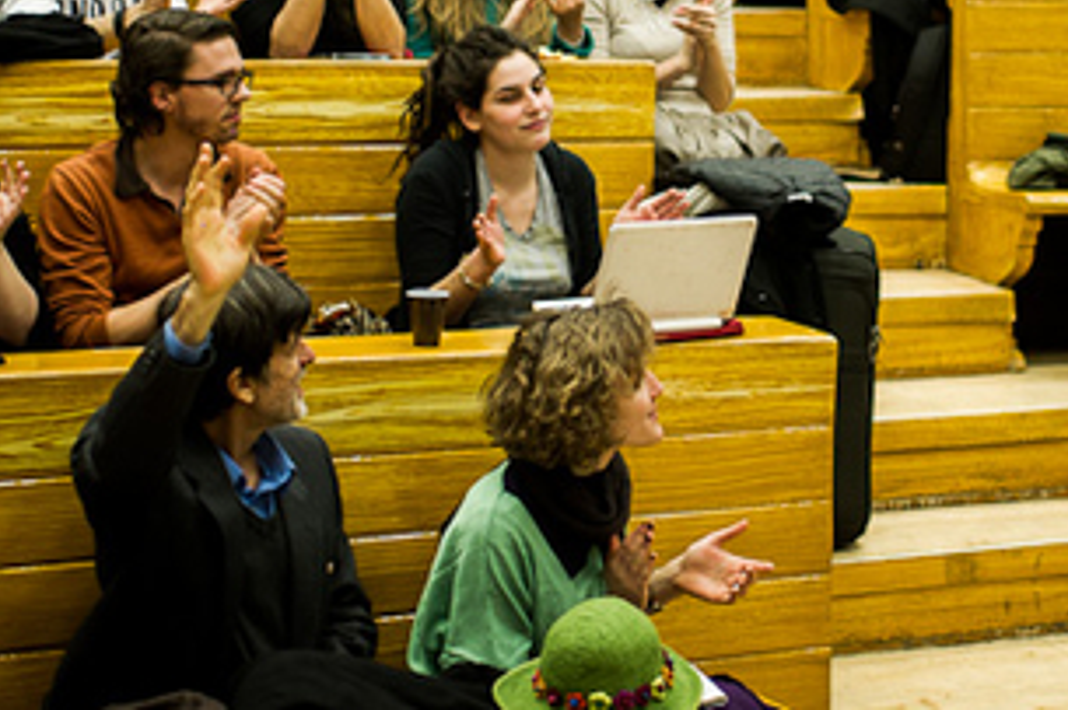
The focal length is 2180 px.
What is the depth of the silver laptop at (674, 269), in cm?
325.2
